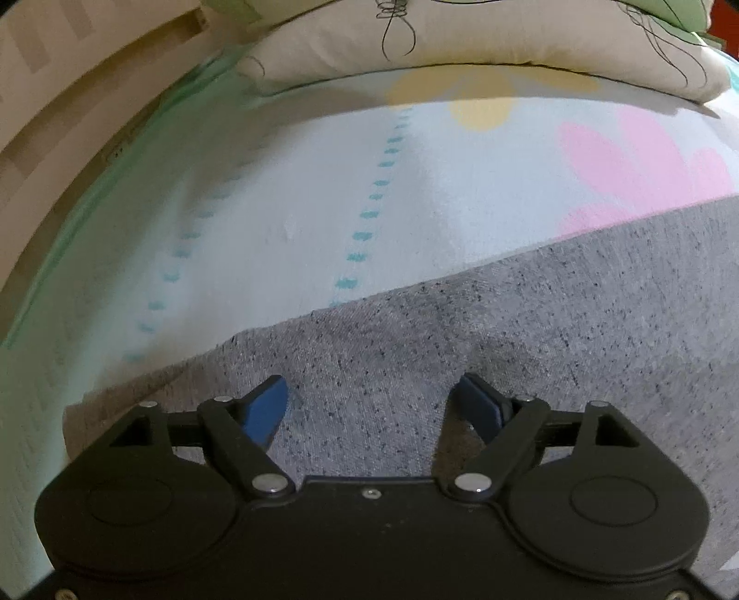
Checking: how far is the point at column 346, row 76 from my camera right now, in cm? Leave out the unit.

42.0

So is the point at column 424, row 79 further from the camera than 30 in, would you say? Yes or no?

no

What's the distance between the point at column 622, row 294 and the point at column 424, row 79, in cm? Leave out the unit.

34.9

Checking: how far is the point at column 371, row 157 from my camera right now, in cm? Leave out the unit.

27.7

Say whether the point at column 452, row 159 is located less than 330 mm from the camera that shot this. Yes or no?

yes

